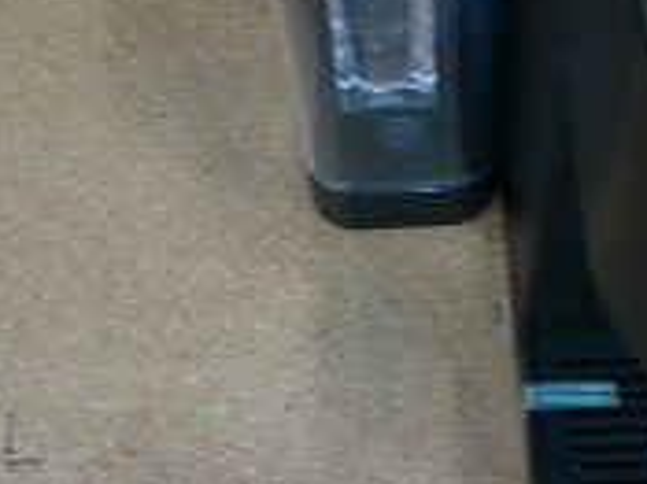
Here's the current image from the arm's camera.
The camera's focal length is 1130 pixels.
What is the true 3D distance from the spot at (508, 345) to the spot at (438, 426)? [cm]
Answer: 4.4
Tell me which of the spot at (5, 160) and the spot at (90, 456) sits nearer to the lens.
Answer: spot at (90, 456)
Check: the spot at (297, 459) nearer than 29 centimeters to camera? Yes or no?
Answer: No.
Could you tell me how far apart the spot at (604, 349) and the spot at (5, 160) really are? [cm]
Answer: 26.9
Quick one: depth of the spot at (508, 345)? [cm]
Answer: 43.9
